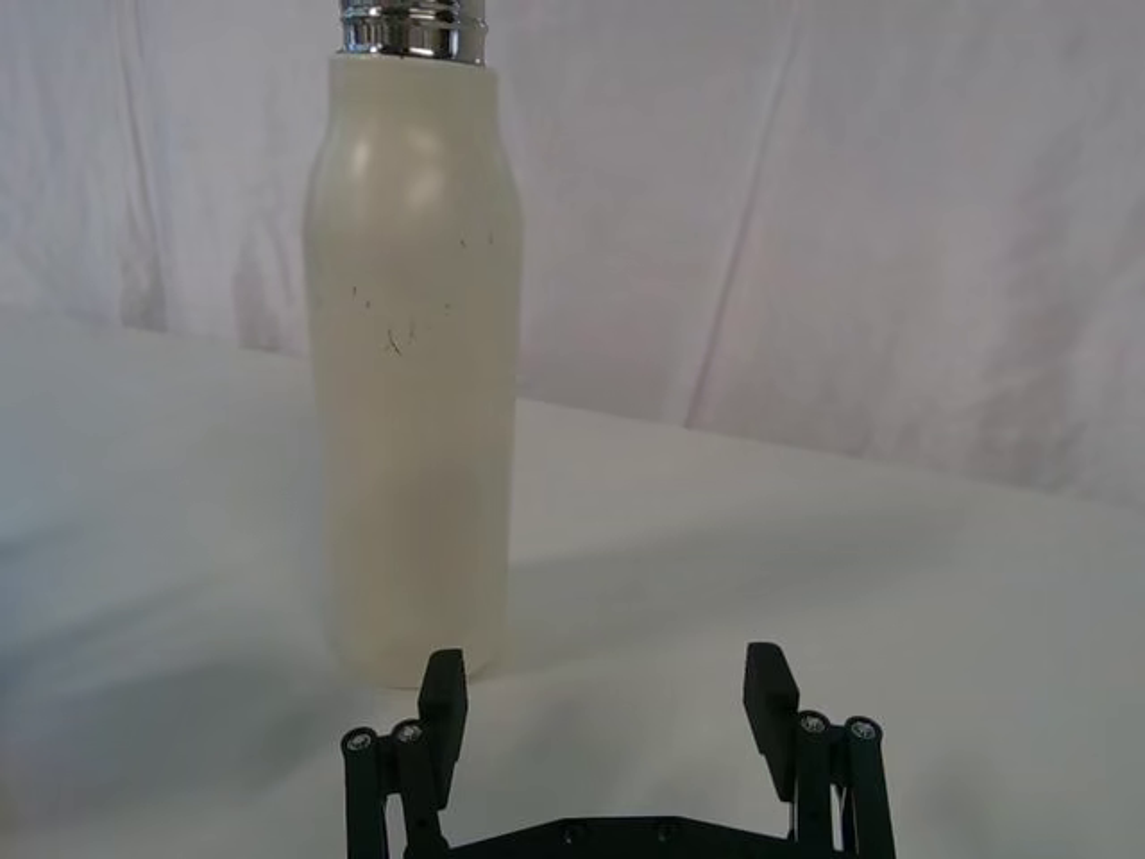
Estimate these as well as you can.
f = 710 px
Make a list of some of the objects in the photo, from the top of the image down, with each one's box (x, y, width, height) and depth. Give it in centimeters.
cream metal water bottle: [304, 0, 218, 685], 18.8 cm
white fabric curtain: [0, 0, 1145, 505], 47.0 cm

